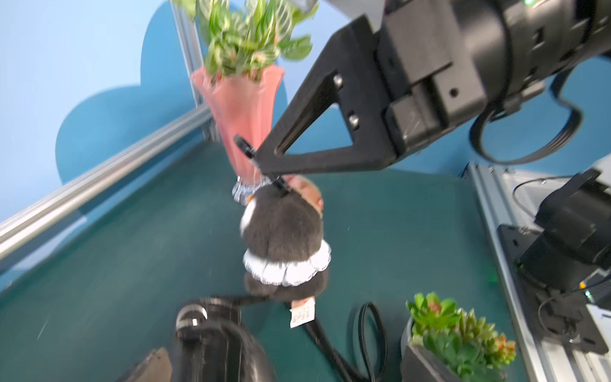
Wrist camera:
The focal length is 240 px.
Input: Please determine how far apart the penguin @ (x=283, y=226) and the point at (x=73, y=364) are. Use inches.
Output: 12.1in.
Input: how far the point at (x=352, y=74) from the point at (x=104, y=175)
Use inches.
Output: 18.6in.
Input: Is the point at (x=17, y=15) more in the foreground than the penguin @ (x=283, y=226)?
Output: No.
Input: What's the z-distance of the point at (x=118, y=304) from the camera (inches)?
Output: 11.9in.
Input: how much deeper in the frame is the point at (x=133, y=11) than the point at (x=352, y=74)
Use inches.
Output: 12.5in.
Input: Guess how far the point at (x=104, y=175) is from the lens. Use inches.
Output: 15.9in.
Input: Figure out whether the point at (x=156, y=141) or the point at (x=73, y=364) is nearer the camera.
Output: The point at (x=73, y=364).
